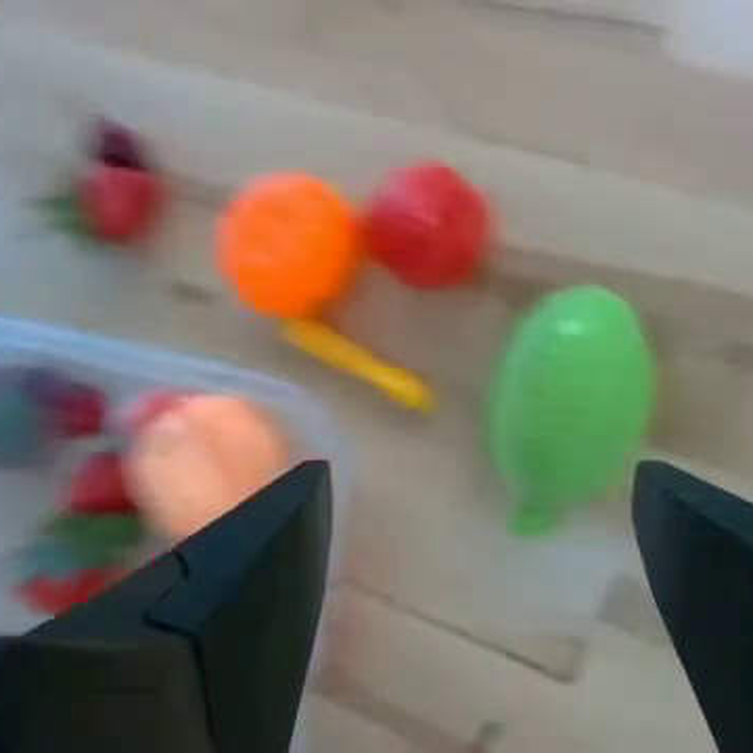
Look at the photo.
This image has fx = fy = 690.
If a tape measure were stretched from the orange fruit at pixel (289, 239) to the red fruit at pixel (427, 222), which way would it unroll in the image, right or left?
right
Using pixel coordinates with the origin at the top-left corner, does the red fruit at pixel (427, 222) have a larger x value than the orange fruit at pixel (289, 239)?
yes
